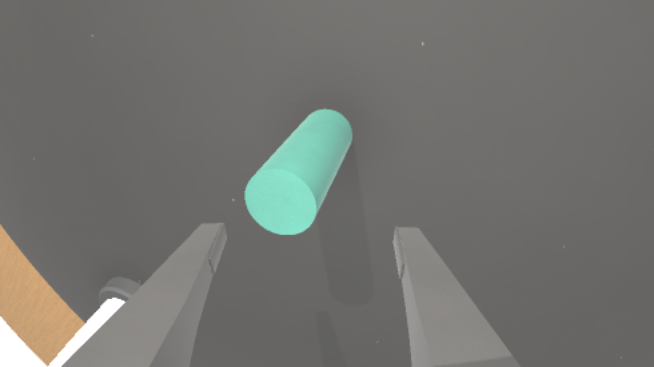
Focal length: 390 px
Prompt: Give me the in-plane correction for aiming the gripper at the cylinder. [millimetres]
Response: 4 left; 21 up

Prompt: which way to nudge the arm for the point at x=96, y=219, left or right
Response: left

Prompt: Along the approach axis only, how far from the fingertips to the cylinder, in millimetres?
Response: 12

